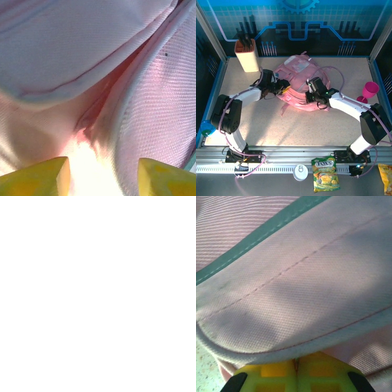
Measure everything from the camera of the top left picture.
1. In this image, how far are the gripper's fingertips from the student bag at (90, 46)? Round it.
6 cm
